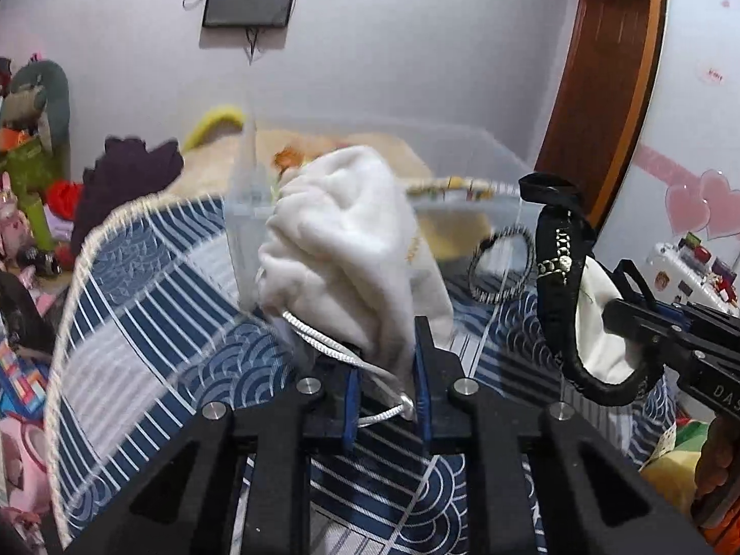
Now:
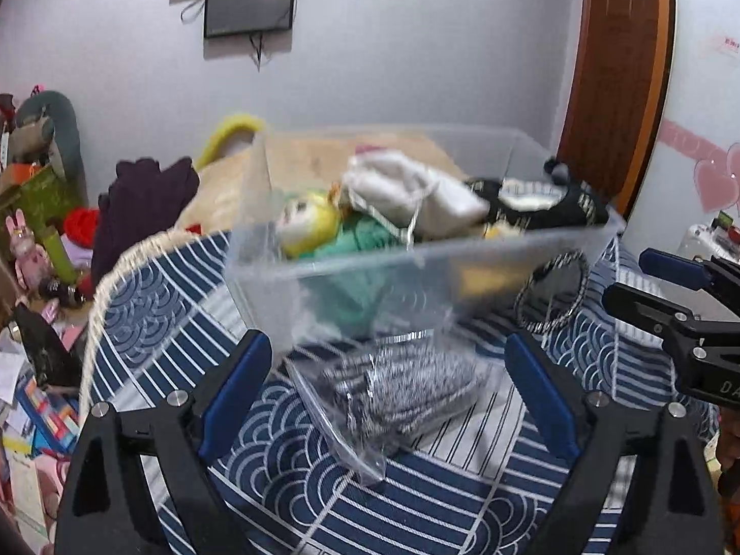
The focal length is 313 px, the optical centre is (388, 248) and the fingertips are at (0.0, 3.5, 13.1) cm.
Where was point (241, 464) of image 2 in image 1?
[208, 394]
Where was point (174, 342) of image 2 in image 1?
[157, 287]
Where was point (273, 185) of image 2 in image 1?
[258, 162]
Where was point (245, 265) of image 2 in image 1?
[242, 201]
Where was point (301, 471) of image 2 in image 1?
[263, 402]
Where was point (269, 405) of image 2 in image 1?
[240, 342]
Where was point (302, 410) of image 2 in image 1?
[271, 348]
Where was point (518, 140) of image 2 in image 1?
[485, 142]
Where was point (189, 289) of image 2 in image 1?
[176, 242]
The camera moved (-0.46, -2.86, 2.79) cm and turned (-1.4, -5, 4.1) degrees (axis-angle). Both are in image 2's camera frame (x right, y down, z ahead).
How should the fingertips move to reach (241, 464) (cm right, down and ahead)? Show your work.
In image 1: (208, 394)
Lens distortion: too large to triangulate
Depth ≈ 12.0 cm
Right of the camera ≈ -7.6 cm
Down from the camera ≈ 11.3 cm
From the fingertips = (right, down, depth) - fingertips = (-7.6, 11.3, 12.0) - (0.0, 3.5, 13.1) = (-7.6, 7.8, -1.1) cm
Between the fingers? no
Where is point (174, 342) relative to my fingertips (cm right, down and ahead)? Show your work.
In image 1: (157, 287)
Lens distortion: too large to triangulate
Depth ≈ 16.5 cm
Right of the camera ≈ -14.3 cm
Down from the camera ≈ 6.3 cm
From the fingertips = (right, down, depth) - fingertips = (-14.3, 6.3, 16.5) - (0.0, 3.5, 13.1) = (-14.3, 2.8, 3.4) cm
Between the fingers? no
